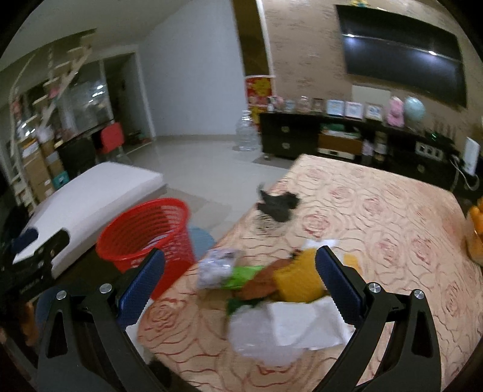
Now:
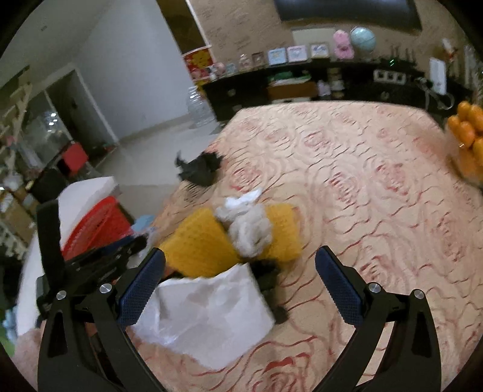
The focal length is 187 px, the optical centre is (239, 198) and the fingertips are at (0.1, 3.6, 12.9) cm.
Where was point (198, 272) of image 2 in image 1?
[299, 298]
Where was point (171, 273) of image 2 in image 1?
[269, 294]
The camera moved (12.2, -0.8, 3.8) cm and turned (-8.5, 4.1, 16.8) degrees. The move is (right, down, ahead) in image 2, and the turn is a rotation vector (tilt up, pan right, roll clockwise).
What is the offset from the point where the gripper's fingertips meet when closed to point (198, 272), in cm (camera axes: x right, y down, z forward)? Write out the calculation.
In image 1: (299, 298)
Lens distortion: too large to triangulate
Depth ≈ 16.9 cm
Right of the camera ≈ -4.0 cm
Down from the camera ≈ 7.2 cm
From the fingertips = (right, down, depth) - fingertips = (-4.0, 7.2, 16.9) - (0.1, 3.6, 12.9) = (-4.1, 3.6, 4.0) cm
Between the fingers? no
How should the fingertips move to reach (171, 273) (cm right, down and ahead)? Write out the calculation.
In image 1: (269, 294)
Lens distortion: too large to triangulate
Depth ≈ 18.5 cm
Right of the camera ≈ -7.6 cm
Down from the camera ≈ 8.4 cm
From the fingertips = (right, down, depth) - fingertips = (-7.6, 8.4, 18.5) - (0.1, 3.6, 12.9) = (-7.7, 4.8, 5.6) cm
Between the fingers? no
